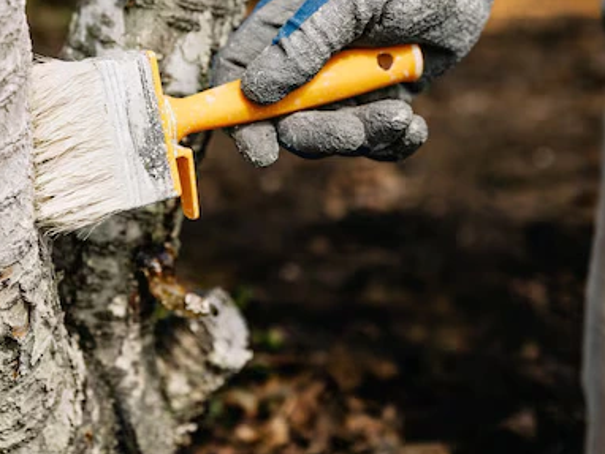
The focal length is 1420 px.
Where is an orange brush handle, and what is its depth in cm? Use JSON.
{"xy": [303, 97], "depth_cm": 87.3}
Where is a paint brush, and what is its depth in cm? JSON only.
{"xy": [148, 128], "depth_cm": 84.3}
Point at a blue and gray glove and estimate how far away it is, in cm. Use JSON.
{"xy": [368, 10], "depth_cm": 85.2}
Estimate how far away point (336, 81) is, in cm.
87.4
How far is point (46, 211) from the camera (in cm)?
84.9
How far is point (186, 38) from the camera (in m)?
0.927
